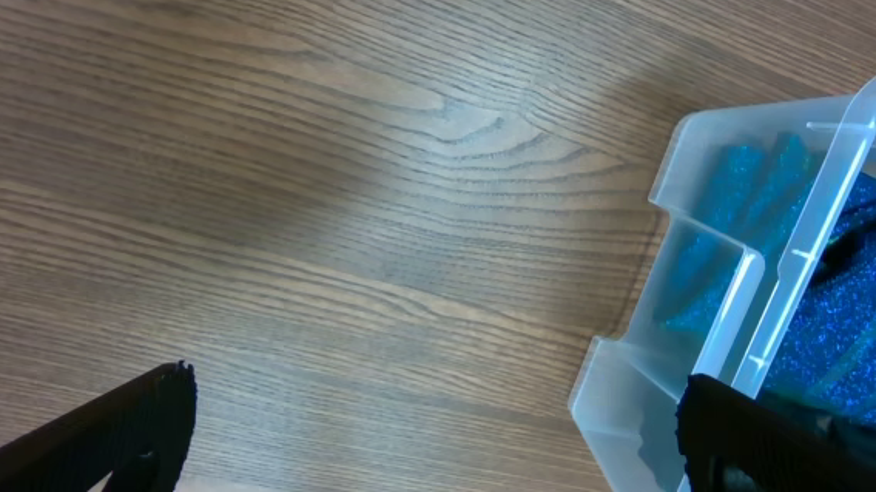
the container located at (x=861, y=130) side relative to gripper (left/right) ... right
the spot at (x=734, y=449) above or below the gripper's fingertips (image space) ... below
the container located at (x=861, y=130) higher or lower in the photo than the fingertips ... higher
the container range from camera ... 8 in
